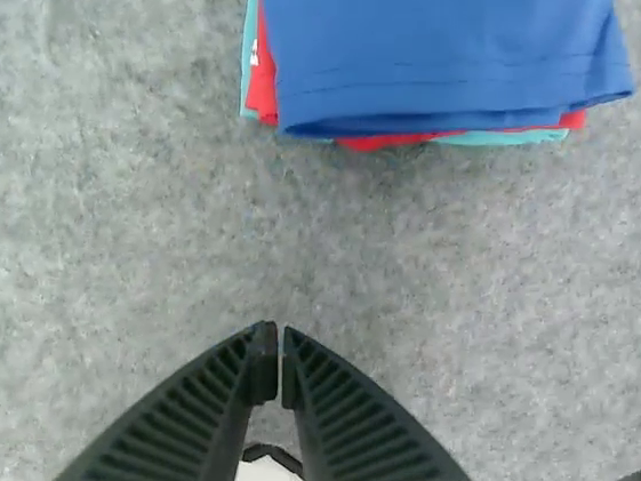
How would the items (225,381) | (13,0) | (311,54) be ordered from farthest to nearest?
1. (13,0)
2. (311,54)
3. (225,381)

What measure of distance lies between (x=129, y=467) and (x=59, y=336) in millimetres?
179

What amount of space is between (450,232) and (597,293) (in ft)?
0.264

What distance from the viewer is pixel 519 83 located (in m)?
0.194

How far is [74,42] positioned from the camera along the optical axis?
0.772ft

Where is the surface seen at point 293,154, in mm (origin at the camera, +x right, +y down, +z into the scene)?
(-13, -41, 244)

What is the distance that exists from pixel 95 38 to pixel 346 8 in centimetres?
12.2

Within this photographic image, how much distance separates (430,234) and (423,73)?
0.286 ft

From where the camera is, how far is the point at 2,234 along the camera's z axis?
0.767 feet

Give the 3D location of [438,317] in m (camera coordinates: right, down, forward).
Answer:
(0.058, 0.037, 0.252)

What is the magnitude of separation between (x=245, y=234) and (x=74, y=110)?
95mm

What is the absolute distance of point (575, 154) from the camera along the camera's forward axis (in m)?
0.257

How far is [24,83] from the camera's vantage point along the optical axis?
234mm

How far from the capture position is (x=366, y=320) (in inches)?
9.78

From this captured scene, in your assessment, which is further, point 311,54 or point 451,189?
point 451,189

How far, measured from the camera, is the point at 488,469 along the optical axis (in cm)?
25.4

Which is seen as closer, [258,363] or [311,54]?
[258,363]

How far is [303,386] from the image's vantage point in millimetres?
109

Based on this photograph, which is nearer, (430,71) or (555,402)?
(430,71)

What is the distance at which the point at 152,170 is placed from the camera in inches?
9.42

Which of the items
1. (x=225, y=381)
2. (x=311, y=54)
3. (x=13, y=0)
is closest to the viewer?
(x=225, y=381)

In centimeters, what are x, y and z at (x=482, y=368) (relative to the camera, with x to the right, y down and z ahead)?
(8.0, 6.3, 25.4)

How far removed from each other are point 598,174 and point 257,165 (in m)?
0.167
